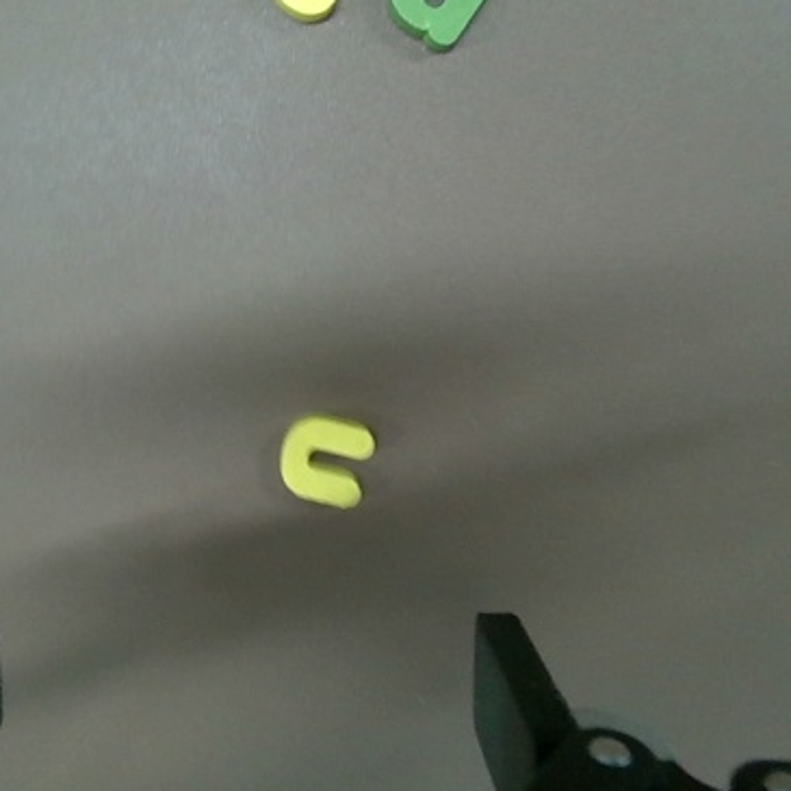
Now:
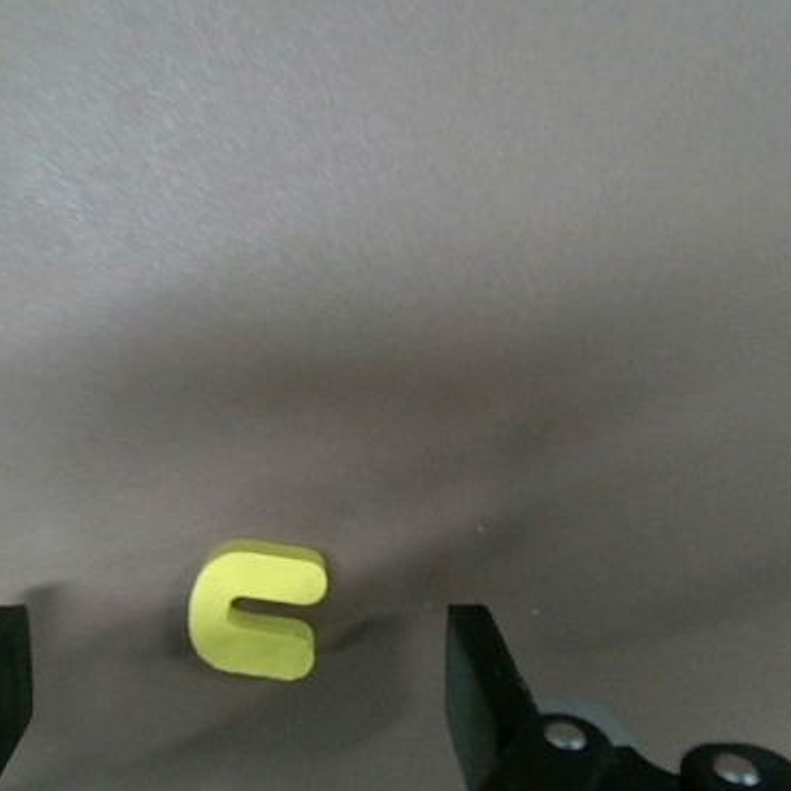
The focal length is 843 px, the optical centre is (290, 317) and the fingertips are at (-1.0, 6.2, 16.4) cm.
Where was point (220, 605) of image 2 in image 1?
[303, 453]
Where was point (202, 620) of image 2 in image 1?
[290, 463]
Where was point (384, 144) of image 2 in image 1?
[440, 162]
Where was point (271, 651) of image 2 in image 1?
[333, 487]
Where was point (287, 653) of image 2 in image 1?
[343, 490]
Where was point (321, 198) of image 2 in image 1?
[393, 195]
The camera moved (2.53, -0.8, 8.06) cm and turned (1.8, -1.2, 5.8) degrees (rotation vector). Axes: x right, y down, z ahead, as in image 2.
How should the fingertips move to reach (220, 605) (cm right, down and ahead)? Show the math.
In image 1: (303, 453)
Lens distortion: small
Corrected for the turn = (303, 453) rotated by (-1.8, 1.2, -5.8) degrees = (336, 477)
Shift in y = 477 - 605 = -128 px
Pixels from centre = 477 - 317 = 160 px
Depth = (focal length * move down - pixels from centre * move ahead) / shift = (843 * (-0.8) - 160 * 8.06) / (-128) = (-674.4 - 1289.6) / (-128) = -1964 / (-128) = 15.3 cm
Right of the camera = (x - centre x) * depth / focal length = (220 - 290) * 15.3 / 843 = -1.3 cm
Down from the camera = (y - centre y) * depth / focal length = (605 - 317) * 15.3 / 843 = 5.2 cm
From the fingertips = (right, down, depth) - fingertips = (-1.3, 5.2, 15.3) - (-1.0, 6.2, 16.4) = (-0.3, -1.0, -1.1) cm
Between the fingers? maybe
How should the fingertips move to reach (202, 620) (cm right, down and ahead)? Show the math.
In image 1: (290, 463)
Lens distortion: small
Corrected for the turn = (290, 463) rotated by (-1.8, 1.2, -5.8) degrees = (324, 489)
Shift in y = 489 - 620 = -131 px
Pixels from centre = 489 - 317 = 172 px
Depth = (focal length * move down - pixels from centre * move ahead) / shift = (843 * (-0.8) - 172 * 8.06) / (-131) = (-674.4 - 1386.32) / (-131) = -2060.72 / (-131) = 15.7 cm
Right of the camera = (x - centre x) * depth / focal length = (202 - 290) * 15.7 / 843 = -1.6 cm
Down from the camera = (y - centre y) * depth / focal length = (620 - 317) * 15.7 / 843 = 5.6 cm
From the fingertips = (right, down, depth) - fingertips = (-1.6, 5.6, 15.7) - (-1.0, 6.2, 16.4) = (-0.6, -0.6, -0.7) cm
Between the fingers? yes
